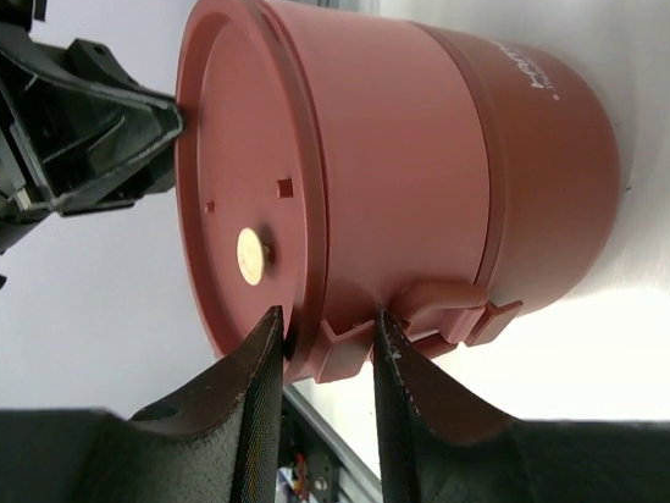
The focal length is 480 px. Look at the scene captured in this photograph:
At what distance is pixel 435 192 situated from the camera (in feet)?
0.46

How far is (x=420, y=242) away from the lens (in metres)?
0.14

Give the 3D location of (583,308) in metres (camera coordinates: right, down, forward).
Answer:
(0.125, 0.028, 0.236)

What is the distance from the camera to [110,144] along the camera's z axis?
9.29 inches

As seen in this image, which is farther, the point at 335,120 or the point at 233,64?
the point at 233,64

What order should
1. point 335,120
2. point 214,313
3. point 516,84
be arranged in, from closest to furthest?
point 335,120, point 516,84, point 214,313

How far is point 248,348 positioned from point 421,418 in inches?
1.98

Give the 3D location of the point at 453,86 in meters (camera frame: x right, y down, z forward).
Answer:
(0.038, -0.054, 0.154)

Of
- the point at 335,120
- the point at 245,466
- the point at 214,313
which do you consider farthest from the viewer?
the point at 214,313

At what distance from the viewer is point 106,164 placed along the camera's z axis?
0.24 m

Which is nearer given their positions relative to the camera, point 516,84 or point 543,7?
point 516,84

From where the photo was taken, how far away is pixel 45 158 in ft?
0.79

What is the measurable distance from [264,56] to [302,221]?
0.05 m

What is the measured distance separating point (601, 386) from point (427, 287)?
0.483 feet

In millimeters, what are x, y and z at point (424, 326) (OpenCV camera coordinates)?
(29, 25, 156)

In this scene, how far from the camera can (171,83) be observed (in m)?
0.68

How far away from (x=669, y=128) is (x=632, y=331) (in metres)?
0.09

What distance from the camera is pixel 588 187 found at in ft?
0.60

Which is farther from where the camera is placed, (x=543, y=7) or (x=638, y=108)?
(x=543, y=7)

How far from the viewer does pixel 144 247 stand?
727 mm

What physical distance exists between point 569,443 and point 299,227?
10.2cm

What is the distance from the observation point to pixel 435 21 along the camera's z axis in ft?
0.99

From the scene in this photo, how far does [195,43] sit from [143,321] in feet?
2.13
